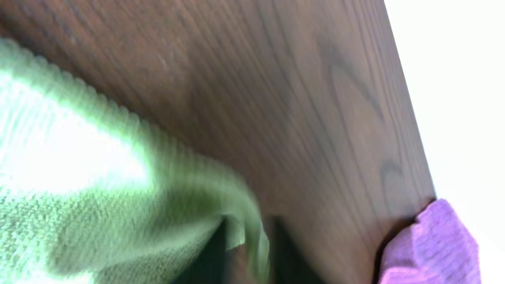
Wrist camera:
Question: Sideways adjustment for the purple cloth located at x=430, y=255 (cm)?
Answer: right by 18.3 cm

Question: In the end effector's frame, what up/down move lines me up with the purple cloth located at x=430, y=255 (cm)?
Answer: down by 14.3 cm

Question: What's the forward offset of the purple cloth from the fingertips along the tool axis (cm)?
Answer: 11.6 cm

